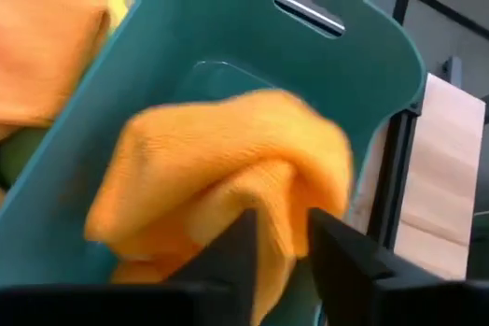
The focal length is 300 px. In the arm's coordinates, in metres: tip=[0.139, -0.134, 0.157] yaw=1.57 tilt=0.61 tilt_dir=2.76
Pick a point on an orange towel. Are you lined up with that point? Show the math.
Orange towel: at (282, 191)
Going straight down, the gripper lands at: (279, 221)
Offset right in the picture ≈ 0.003 m
Offset up in the picture ≈ 0.012 m
Picture right, in the arm's axes = (cos(yaw), sin(yaw)) = (cos(1.57), sin(1.57)) = (0.001, 1.000)
Picture up, in the arm's axes = (-sin(yaw), cos(yaw)) = (-1.000, 0.001)
Move = offset right × picture right + offset up × picture up = 0.003 × (0.001, 1.000) + 0.012 × (-1.000, 0.001) = (-0.012, 0.003) m
New position = tip + move = (0.139, -0.134) + (-0.012, 0.003) = (0.127, -0.131) m
Length of the move = √((-0.012)² + 0.003²) = 0.012 m
Lined up (within 0.02 m)? 0.012 < 0.02, so yes
